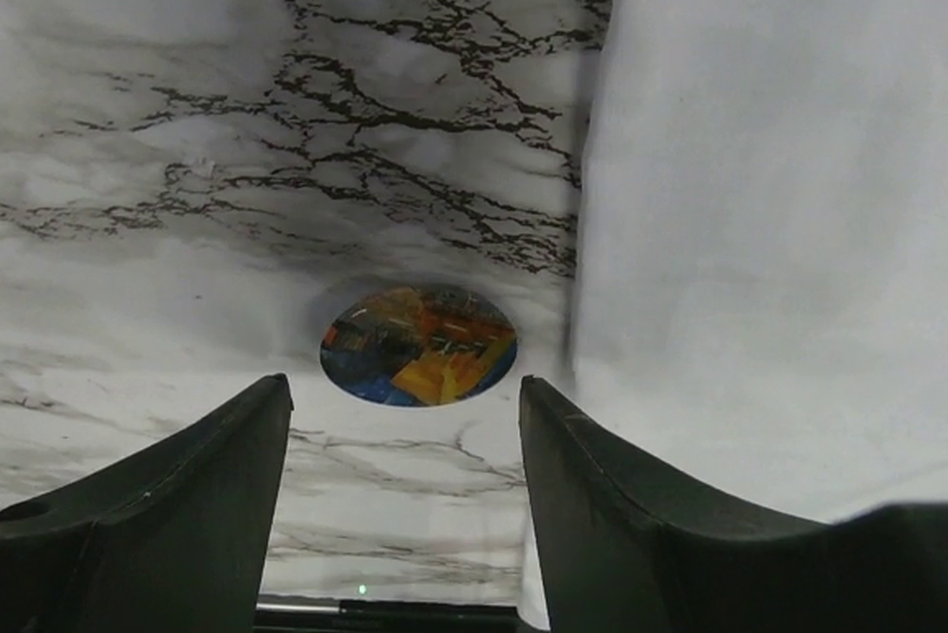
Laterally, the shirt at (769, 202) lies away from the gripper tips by 6.4 cm right.
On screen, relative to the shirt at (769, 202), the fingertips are lower.
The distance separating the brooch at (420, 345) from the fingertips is 1.5 cm.
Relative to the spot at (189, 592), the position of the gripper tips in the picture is higher.
